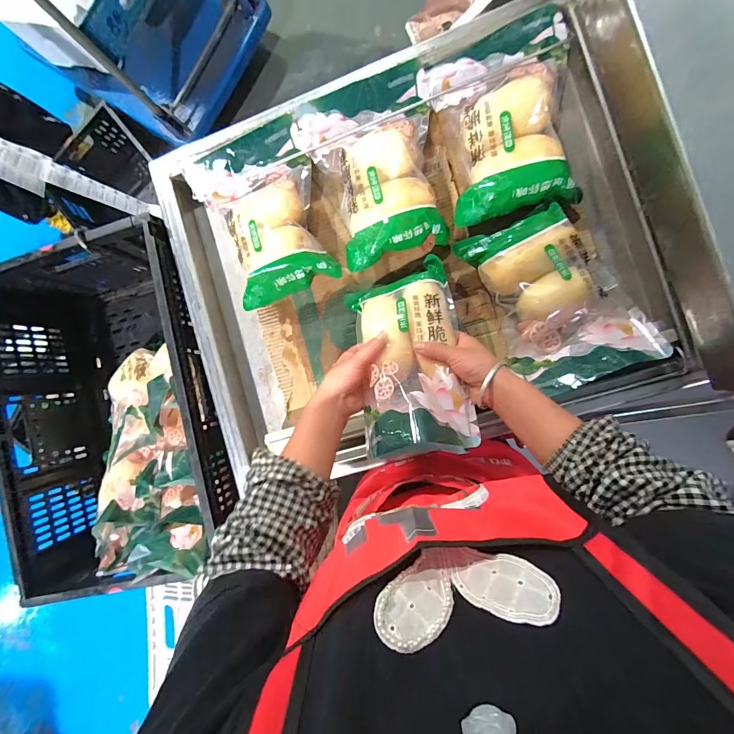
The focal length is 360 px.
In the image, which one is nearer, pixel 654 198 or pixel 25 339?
pixel 654 198

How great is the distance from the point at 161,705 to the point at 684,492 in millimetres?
410

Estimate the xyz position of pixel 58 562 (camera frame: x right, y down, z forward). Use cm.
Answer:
(-59.5, 37.7, 68.7)

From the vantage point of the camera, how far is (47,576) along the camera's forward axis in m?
0.665

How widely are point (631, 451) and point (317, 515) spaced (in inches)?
12.39

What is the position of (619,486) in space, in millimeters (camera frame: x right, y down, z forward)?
(225, 106, 317)

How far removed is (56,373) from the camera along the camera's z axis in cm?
77.2

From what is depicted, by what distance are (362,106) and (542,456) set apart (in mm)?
548

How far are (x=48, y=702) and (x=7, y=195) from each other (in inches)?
86.98

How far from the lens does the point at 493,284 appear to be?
1.669 ft

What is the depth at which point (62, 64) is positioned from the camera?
1.291 metres

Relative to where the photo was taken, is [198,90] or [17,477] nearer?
[17,477]

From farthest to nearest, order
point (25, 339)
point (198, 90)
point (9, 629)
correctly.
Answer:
point (9, 629), point (198, 90), point (25, 339)

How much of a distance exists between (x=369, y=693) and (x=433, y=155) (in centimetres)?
64.5

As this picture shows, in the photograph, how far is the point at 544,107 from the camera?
0.474 meters

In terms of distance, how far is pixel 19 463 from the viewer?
0.662 meters

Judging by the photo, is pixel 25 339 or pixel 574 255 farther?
pixel 25 339

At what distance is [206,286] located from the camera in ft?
2.020

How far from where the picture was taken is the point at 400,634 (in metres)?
0.204

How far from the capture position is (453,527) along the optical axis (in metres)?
0.260

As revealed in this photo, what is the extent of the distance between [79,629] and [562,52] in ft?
9.039

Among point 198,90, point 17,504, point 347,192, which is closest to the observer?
point 347,192

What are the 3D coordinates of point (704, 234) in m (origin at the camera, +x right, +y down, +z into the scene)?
(0.351, -0.138, 0.370)
